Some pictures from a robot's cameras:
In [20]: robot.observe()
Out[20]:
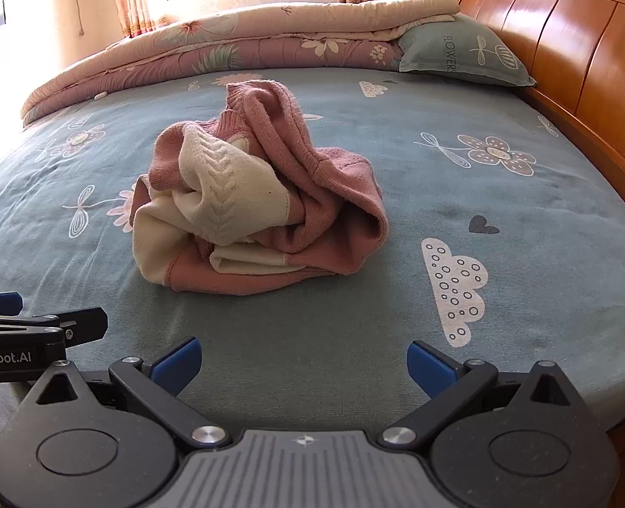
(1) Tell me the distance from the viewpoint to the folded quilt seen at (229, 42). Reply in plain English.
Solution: The depth of the folded quilt seen at (229, 42) is 88.8 cm.
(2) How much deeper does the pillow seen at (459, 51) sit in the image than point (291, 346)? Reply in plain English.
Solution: The camera's distance to the pillow seen at (459, 51) is greater than its distance to point (291, 346) by 47.9 cm.
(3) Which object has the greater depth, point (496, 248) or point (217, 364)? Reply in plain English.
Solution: Ranking point (496, 248) and point (217, 364) by depth, the farther comes out as point (496, 248).
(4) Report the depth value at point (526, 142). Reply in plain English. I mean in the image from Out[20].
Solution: Point (526, 142) lies at roughly 55.7 cm from the camera.
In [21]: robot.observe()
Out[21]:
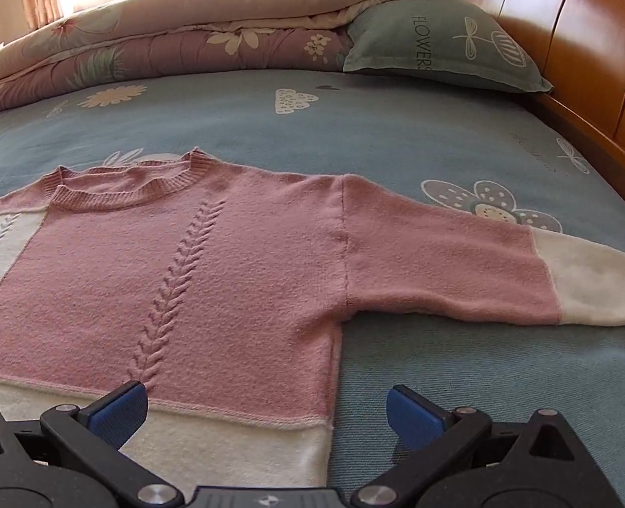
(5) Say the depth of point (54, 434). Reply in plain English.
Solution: Relative to the camera, point (54, 434) sits at a depth of 6.0 cm.
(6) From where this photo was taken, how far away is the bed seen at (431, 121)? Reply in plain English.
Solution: Measured from the camera, the bed seen at (431, 121) is 52.8 cm away.
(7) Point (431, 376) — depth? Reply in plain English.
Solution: Relative to the camera, point (431, 376) sits at a depth of 20.3 cm.
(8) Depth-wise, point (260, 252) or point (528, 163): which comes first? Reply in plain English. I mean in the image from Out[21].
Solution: Of point (528, 163) and point (260, 252), the one nearer the lens is point (260, 252).
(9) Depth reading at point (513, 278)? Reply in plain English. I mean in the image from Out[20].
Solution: The distance from the camera to point (513, 278) is 30.1 cm.
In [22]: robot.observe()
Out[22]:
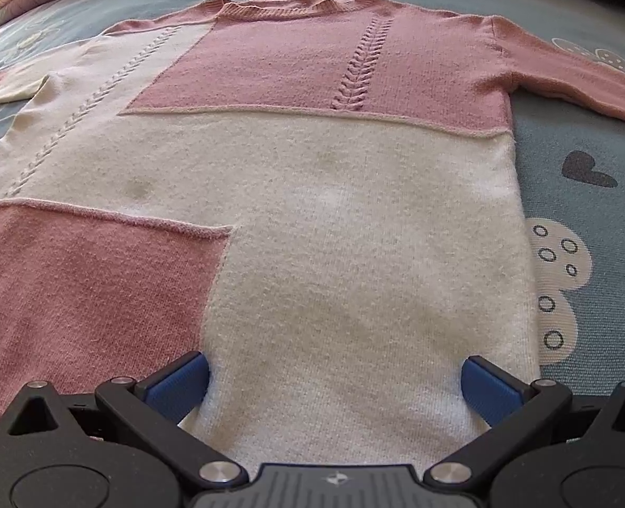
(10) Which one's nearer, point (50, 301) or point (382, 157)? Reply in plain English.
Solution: Of point (50, 301) and point (382, 157), the shallower in depth is point (50, 301).
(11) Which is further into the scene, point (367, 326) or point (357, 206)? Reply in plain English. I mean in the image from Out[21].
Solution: In terms of distance to the camera, between point (367, 326) and point (357, 206) the larger belongs to point (357, 206).
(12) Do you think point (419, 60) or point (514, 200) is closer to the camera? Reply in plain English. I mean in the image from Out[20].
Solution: Between point (514, 200) and point (419, 60), the nearer to the camera turns out to be point (514, 200).
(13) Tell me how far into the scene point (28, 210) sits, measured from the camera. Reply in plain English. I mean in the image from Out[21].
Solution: The distance from the camera to point (28, 210) is 32.1 cm.
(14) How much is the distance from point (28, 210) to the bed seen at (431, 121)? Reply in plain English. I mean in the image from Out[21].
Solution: The distance from point (28, 210) to the bed seen at (431, 121) is 55.2 cm.
